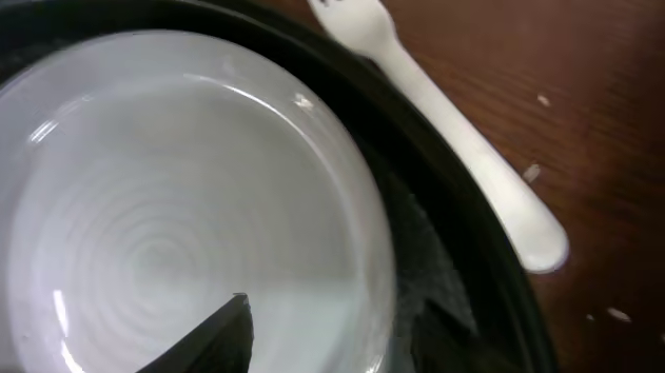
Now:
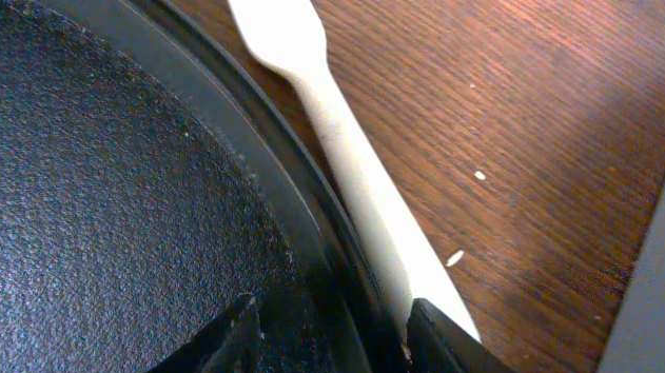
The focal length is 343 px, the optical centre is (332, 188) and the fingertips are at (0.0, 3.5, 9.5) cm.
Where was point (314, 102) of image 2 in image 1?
[389, 65]
